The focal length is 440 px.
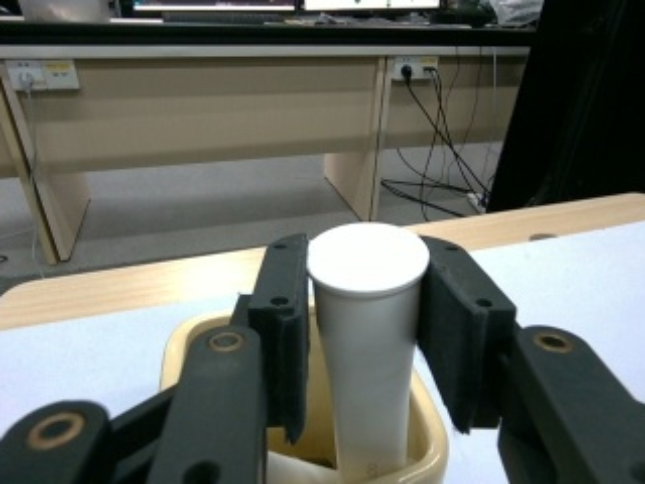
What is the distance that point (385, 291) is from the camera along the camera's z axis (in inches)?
3.48

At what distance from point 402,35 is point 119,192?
157.7 cm

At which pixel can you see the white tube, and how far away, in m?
[363,341], 0.094 m

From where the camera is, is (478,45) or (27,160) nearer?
(478,45)

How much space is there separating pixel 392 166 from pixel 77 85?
1325 millimetres

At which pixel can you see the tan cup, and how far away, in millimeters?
[428, 444], 109 millimeters

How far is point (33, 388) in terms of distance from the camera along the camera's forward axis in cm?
27.4

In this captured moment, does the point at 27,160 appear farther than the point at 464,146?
No

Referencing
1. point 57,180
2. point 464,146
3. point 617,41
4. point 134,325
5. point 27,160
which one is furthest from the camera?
point 464,146

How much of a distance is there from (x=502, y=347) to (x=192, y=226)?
190.5 centimetres

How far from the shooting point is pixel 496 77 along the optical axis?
1679mm

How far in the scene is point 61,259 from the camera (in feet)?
5.27

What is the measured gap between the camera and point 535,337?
71 millimetres

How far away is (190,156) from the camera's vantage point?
1.57 meters

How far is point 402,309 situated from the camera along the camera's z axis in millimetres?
92

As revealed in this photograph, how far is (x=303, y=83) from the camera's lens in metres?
1.53

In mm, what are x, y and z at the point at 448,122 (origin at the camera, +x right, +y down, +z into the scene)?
(502, -477, 1735)

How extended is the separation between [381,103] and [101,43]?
94.4 centimetres

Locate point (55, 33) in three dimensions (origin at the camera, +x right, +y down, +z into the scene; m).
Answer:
(-0.644, -0.504, 1.053)
